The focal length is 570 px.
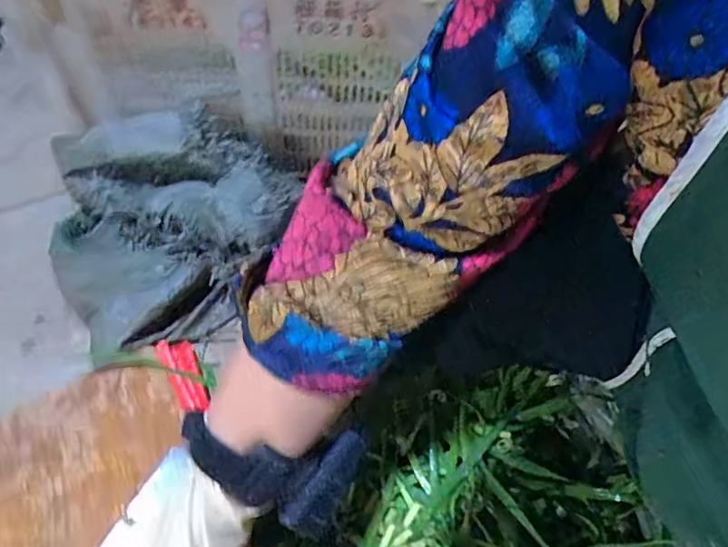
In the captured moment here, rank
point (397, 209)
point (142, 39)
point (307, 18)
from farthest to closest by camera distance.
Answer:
point (142, 39) > point (307, 18) > point (397, 209)

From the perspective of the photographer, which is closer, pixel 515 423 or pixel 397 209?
pixel 397 209

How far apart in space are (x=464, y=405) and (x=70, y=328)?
57.4 centimetres

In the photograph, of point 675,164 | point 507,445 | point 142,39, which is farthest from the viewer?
point 142,39

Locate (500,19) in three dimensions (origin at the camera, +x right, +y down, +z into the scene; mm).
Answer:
(51, -96, 215)

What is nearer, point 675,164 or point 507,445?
point 675,164

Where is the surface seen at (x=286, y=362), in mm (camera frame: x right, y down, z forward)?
(-39, 45, 288)

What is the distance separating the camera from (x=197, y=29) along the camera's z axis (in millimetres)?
778

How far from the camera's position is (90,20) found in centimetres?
73.3

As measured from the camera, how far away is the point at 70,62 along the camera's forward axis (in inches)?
32.37

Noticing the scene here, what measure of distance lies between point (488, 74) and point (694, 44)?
2.79 inches

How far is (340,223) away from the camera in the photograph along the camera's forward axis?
273mm

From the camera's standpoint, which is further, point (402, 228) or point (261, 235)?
point (261, 235)

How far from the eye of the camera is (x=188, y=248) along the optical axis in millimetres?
796

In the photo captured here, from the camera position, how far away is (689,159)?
0.722 ft

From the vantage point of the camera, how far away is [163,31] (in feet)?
2.545

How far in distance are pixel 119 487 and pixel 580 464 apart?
0.401 metres

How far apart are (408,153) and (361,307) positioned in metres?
0.079

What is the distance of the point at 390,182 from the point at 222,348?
0.594 metres

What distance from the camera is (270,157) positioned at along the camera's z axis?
866 mm

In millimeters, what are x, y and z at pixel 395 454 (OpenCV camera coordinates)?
(29, 168, 531)

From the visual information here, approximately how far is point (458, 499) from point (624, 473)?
0.484 ft

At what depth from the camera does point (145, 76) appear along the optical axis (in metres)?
0.857
